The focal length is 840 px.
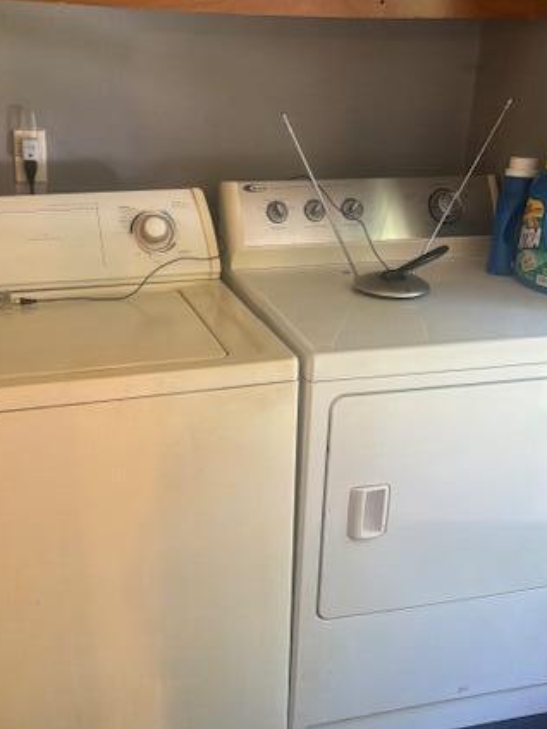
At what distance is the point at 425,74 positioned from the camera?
2.18 m

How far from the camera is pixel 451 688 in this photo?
1.77 m

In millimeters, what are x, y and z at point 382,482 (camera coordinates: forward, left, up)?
(1508, -196, -213)

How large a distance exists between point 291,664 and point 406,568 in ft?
0.99

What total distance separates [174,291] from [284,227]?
30cm

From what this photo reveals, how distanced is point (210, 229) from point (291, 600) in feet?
2.65

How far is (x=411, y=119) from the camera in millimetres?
2205

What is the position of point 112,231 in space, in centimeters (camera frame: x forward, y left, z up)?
(177, 34, 28)

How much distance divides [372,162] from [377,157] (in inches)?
0.7

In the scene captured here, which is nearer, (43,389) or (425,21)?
(43,389)

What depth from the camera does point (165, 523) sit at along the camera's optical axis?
4.63 feet

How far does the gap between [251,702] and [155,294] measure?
851 millimetres

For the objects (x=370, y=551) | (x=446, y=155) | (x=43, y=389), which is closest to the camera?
(x=43, y=389)

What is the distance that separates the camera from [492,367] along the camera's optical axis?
151 centimetres

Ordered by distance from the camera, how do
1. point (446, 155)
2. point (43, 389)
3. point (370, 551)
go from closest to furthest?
point (43, 389)
point (370, 551)
point (446, 155)

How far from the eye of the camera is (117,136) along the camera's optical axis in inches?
77.9

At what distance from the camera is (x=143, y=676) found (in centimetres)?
152

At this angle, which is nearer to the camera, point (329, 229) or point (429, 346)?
point (429, 346)

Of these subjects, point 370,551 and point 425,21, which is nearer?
point 370,551

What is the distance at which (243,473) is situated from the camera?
1433 millimetres

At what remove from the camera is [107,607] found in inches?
56.6

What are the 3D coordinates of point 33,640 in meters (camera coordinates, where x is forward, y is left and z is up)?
(1.42, 0.42, -0.48)

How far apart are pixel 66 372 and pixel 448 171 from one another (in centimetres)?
136
